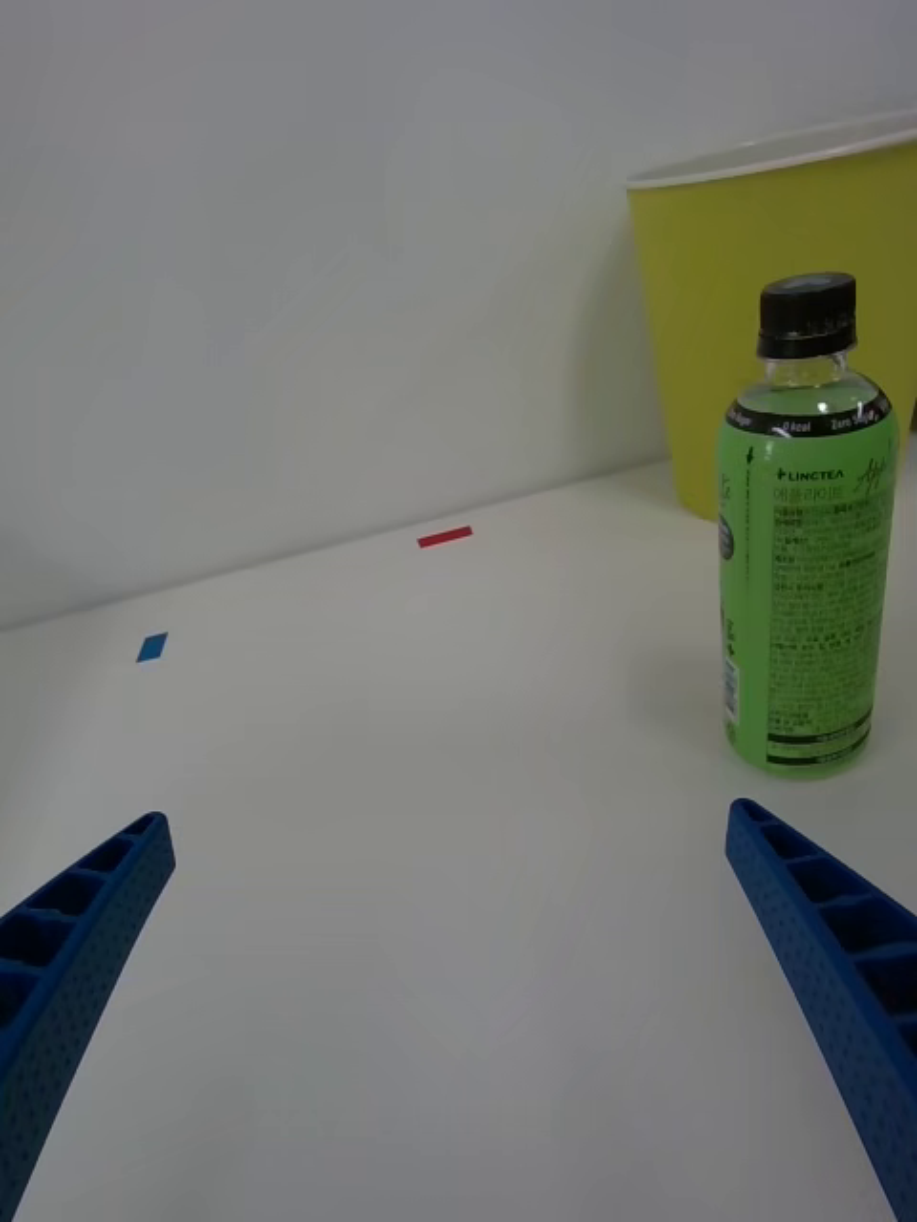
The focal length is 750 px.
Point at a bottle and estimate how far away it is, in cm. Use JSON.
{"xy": [805, 535], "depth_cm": 27.0}
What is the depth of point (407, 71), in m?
0.497
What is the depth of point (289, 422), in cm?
60.5
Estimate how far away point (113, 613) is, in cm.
64.7
